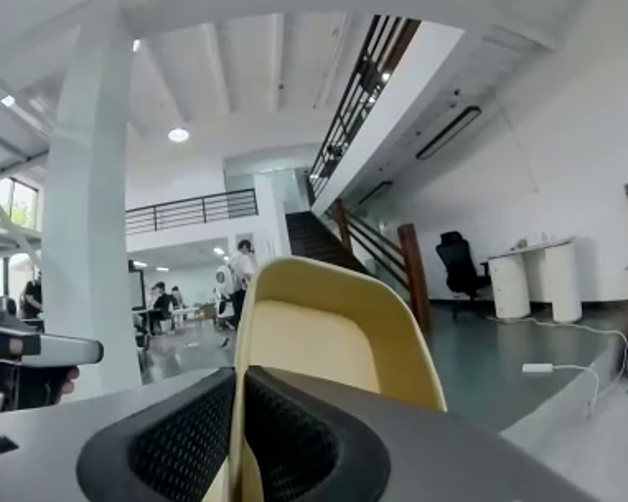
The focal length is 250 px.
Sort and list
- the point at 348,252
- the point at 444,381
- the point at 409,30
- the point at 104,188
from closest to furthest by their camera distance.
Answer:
the point at 104,188 → the point at 444,381 → the point at 409,30 → the point at 348,252

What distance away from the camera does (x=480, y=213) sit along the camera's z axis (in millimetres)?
3290

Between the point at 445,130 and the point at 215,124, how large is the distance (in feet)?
19.595

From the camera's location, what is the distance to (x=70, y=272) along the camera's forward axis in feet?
1.728

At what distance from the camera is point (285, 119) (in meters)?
6.619

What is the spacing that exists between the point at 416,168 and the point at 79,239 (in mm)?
4811

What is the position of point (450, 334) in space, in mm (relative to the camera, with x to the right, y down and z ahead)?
(1518, 904, 2626)

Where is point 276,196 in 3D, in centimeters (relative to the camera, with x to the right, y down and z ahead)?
(-42.1, -62.5, 278.6)

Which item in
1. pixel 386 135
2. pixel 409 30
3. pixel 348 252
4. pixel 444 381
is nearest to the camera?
pixel 444 381

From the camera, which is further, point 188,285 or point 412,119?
point 188,285

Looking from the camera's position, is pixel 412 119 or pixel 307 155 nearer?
pixel 412 119

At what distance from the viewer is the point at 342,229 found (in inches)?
190.72

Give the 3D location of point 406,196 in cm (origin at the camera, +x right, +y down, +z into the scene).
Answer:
(180.3, -102.6, 480.2)

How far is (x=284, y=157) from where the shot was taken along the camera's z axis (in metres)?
6.977

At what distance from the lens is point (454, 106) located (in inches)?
112.56

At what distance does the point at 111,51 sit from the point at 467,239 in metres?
4.371

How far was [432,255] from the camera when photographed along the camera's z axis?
14.486ft

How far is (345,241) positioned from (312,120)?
409.1 centimetres

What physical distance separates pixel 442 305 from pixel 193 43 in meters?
6.932

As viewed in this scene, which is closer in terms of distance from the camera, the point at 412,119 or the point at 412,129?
the point at 412,119

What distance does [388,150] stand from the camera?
131.76 inches

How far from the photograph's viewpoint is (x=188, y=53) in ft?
13.053

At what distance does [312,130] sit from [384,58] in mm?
3884
